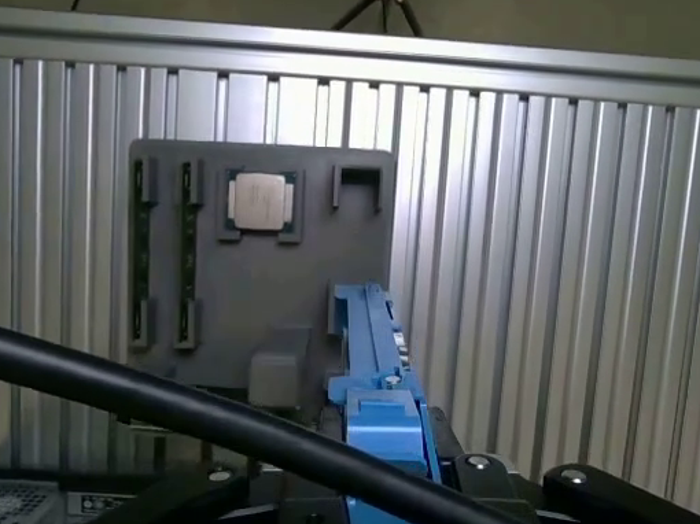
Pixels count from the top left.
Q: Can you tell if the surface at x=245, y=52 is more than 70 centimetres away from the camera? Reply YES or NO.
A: NO
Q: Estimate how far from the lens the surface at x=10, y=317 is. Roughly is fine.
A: 43 centimetres
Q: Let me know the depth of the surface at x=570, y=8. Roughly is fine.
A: 132 centimetres
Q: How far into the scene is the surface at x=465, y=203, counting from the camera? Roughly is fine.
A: 44 centimetres
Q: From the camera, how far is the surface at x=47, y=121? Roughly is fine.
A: 42 centimetres
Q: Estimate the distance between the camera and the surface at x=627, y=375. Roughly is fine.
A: 45 centimetres
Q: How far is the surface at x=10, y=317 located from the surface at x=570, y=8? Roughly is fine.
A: 136 centimetres
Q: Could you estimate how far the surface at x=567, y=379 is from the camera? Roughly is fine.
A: 45 centimetres
